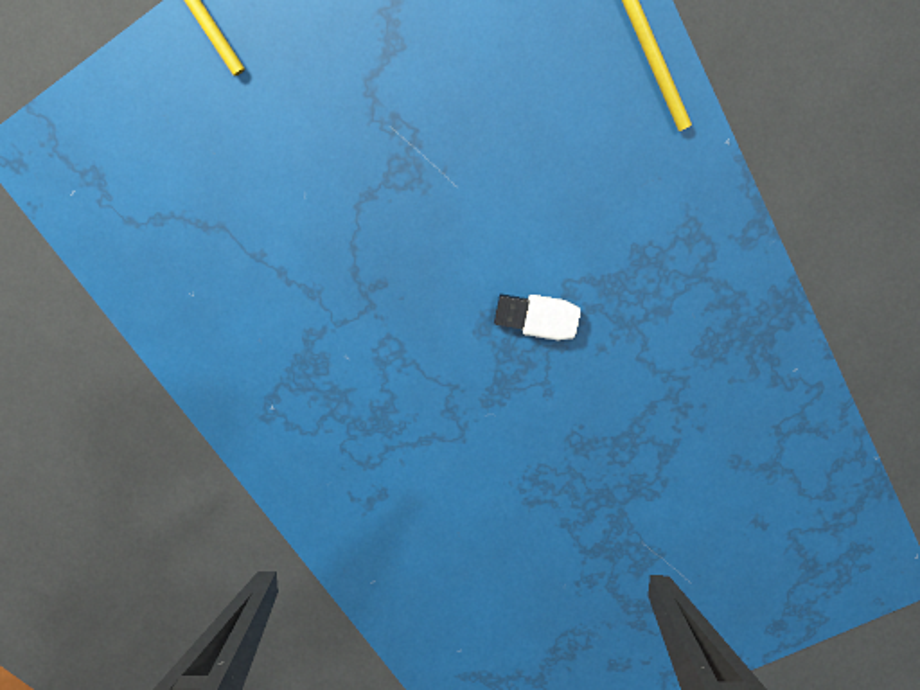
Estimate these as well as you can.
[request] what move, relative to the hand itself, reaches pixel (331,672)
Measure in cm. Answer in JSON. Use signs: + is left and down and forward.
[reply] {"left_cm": 6.7, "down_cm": 17.3, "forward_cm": 14.9}
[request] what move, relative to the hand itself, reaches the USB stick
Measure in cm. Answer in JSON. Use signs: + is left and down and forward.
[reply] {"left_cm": -2.9, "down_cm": -1.8, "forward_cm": 13.5}
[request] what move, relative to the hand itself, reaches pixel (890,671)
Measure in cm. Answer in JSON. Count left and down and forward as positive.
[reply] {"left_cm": -21.0, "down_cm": 16.5, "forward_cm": 14.5}
